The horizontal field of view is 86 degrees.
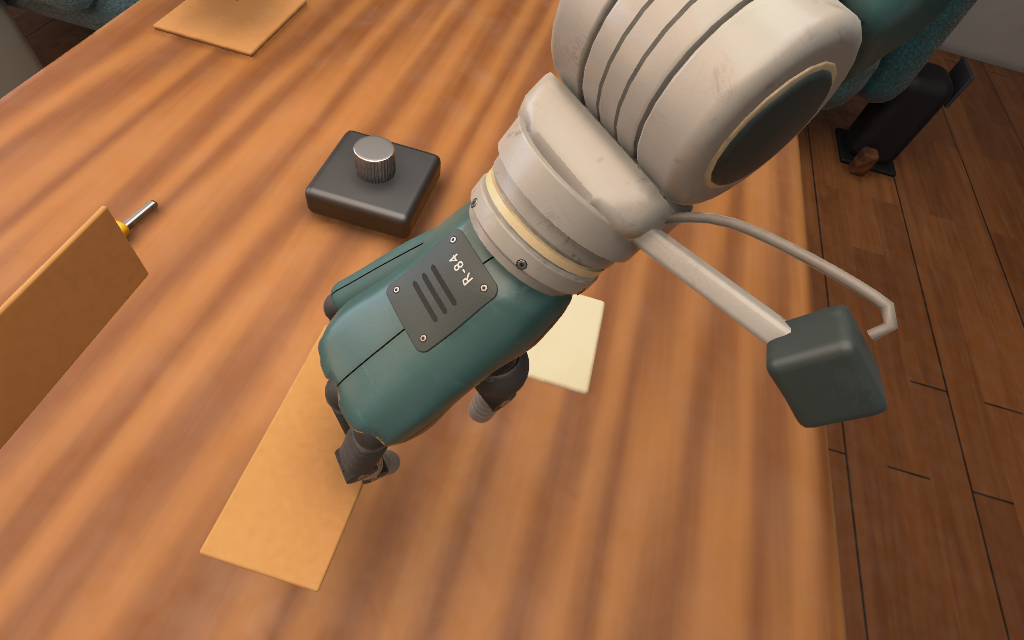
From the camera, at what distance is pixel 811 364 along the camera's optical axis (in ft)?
0.48

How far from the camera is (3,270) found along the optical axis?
435mm

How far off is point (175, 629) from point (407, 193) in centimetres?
36.3

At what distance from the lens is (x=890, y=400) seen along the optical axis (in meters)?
1.53

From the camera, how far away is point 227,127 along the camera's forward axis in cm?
56.2

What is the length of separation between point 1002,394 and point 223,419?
6.659 ft

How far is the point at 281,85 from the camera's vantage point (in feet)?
2.01

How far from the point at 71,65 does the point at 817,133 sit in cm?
241.1

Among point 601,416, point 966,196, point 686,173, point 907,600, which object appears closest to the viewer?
point 686,173

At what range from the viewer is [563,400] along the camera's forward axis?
444 millimetres

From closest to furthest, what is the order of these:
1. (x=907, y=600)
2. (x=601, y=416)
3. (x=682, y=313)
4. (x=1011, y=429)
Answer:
(x=601, y=416)
(x=682, y=313)
(x=907, y=600)
(x=1011, y=429)

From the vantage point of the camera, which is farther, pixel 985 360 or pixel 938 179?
pixel 938 179

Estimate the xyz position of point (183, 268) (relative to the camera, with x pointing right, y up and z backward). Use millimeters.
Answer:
(-274, 43, -460)

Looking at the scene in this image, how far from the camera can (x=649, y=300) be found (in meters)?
0.52

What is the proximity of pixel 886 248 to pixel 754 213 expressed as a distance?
1637 millimetres

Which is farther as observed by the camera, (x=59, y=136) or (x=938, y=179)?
(x=938, y=179)

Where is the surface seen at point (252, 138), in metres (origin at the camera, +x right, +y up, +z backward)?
(-0.263, 0.184, -0.558)

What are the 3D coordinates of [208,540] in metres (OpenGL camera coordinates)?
(-0.143, -0.104, -0.259)

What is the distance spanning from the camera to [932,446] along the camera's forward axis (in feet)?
4.79

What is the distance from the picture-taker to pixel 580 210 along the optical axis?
176 mm

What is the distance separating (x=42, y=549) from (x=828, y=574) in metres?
0.52

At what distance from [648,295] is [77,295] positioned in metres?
0.42

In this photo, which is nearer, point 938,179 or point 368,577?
point 368,577
